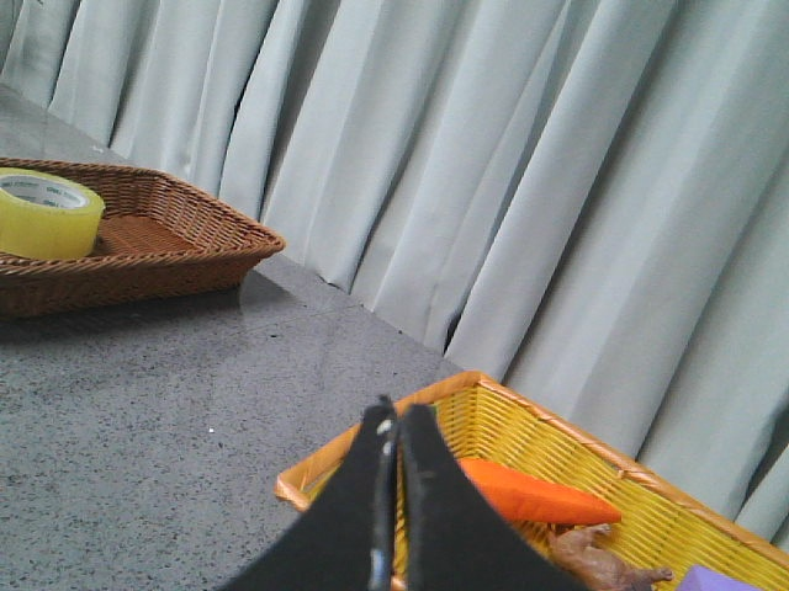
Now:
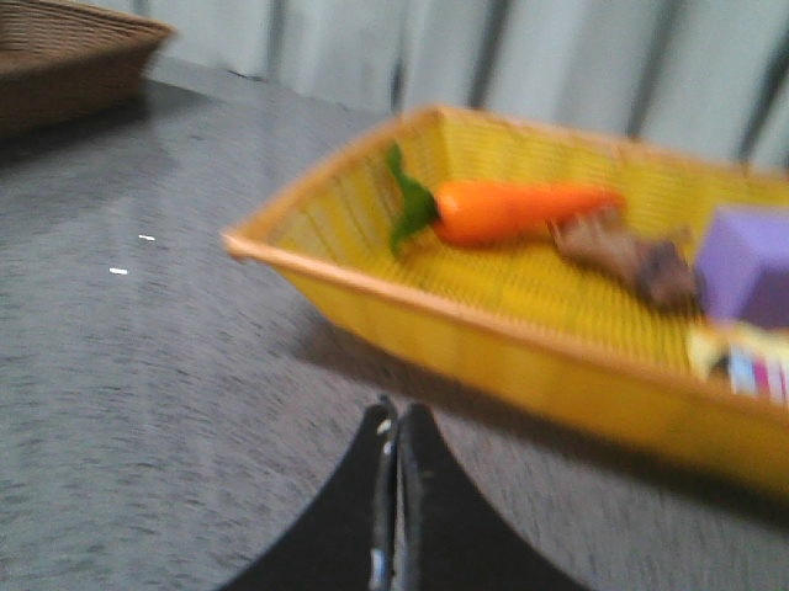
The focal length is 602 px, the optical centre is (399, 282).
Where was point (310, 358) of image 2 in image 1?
out of view
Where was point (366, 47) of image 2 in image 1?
[434, 295]
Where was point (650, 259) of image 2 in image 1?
[627, 583]
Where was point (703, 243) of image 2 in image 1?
[676, 587]
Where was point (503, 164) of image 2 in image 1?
[521, 443]
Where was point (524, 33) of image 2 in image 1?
[567, 326]
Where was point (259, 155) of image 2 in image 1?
[319, 367]
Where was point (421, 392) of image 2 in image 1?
out of view
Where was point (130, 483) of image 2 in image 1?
out of view
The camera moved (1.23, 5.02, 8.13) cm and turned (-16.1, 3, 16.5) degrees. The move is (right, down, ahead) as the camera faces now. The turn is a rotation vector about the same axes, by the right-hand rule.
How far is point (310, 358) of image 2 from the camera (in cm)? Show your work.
Match in image 1: out of view, so can't triangulate
Estimated depth ~ 30.5 cm
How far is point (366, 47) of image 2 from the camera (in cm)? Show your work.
Match in image 1: (434, 295)
Lens distortion: small
Without the rotation = (434, 295) rotated by (16.1, -3, -16.5) degrees = (381, 118)
Parallax in y = 118 - 47 = 71 px
Pixels from centre = 118 - 282 = -164 px
Depth = (focal length * move down - pixels from centre * move ahead) / parallax = (602 * 5.02 - (-164) * 8.13) / 71 = (3022.04 - (-1333.32)) / 71 = 4355.36 / 71 = 61.3 cm
